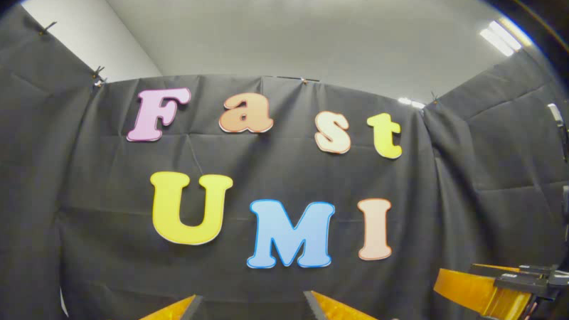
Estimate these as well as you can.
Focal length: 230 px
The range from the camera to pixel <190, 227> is 0.822 meters.
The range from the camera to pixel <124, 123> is 0.924 meters.
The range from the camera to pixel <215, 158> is 0.953 meters.
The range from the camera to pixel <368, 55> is 2.075 meters.
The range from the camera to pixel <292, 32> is 1.951 meters.
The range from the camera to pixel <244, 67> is 2.469 meters.
